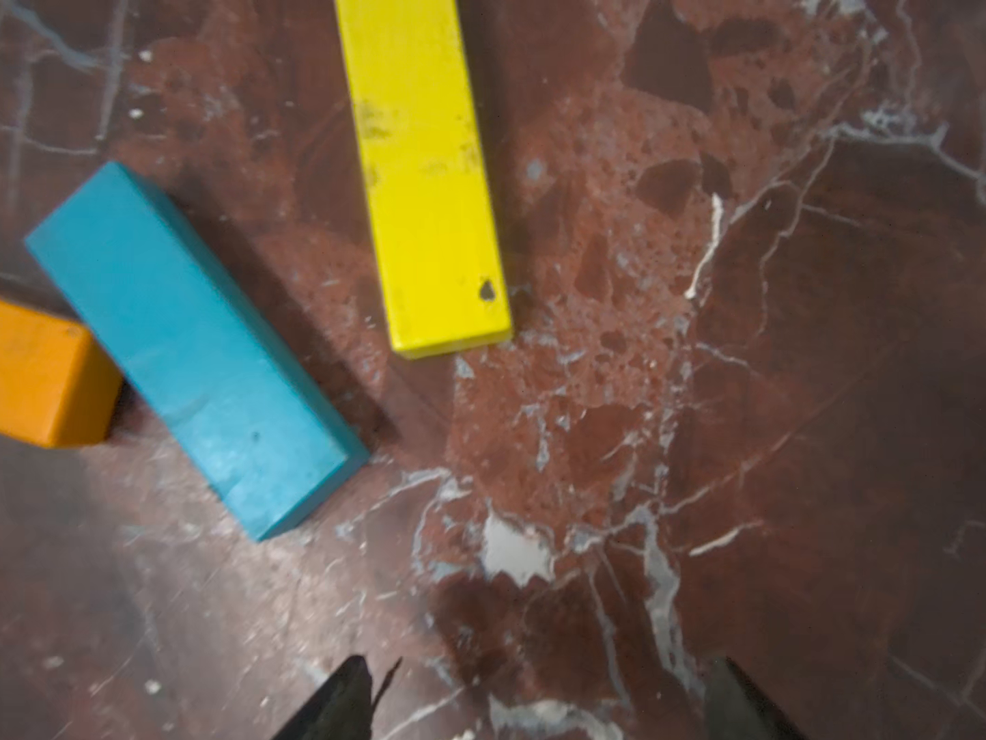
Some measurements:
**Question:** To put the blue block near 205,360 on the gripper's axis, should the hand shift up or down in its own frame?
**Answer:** For pointing at the blue block near 205,360, the required vertical shift in the tool frame is up.

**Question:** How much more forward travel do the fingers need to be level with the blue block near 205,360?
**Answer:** 4.0 cm in the pointing direction.

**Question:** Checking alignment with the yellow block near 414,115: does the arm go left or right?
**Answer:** Left for the yellow block near 414,115.

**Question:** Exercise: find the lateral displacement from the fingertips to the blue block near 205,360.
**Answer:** Roughly 7.9 cm to the left.

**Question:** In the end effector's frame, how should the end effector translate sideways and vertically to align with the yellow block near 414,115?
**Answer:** Shift 3.0 cm to the left and 9.8 cm up.

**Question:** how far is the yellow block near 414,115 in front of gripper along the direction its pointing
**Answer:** Approx. 6.8 cm.

